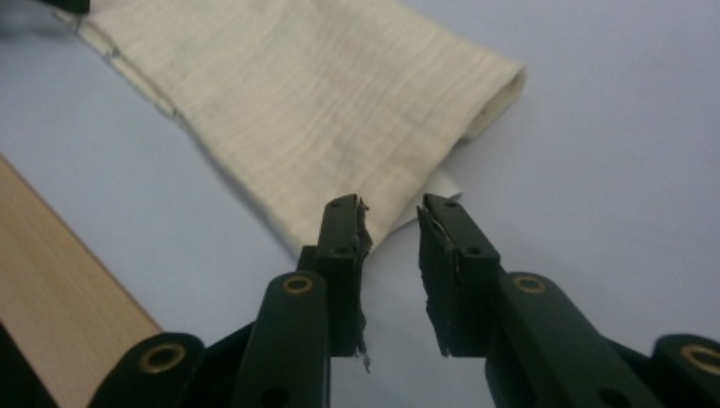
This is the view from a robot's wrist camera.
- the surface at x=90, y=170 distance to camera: 19 cm
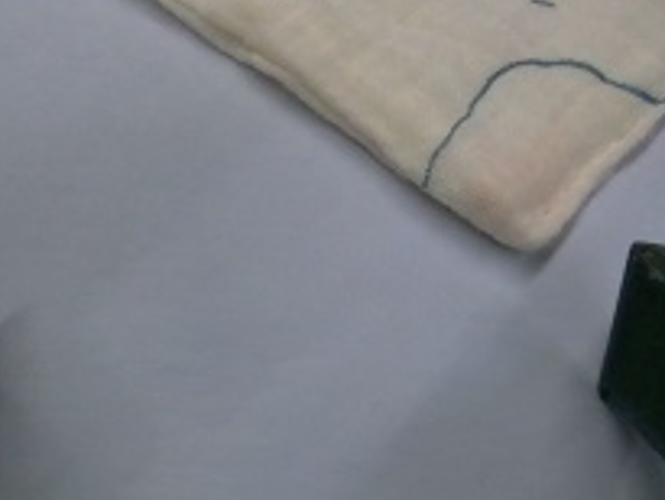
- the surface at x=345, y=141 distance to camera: 12 cm
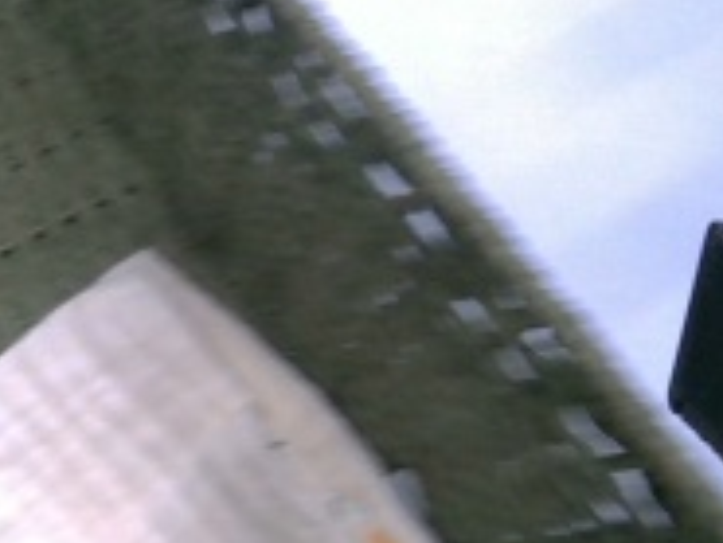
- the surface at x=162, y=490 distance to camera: 20 cm
